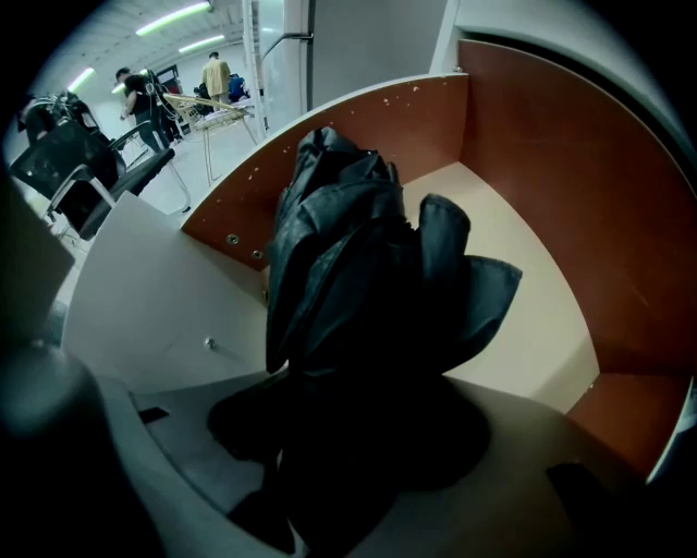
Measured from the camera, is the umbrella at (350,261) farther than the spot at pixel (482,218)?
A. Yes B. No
B
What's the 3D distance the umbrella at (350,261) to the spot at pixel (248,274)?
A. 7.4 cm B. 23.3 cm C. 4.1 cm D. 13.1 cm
D
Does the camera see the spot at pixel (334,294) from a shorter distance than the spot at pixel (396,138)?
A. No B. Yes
B
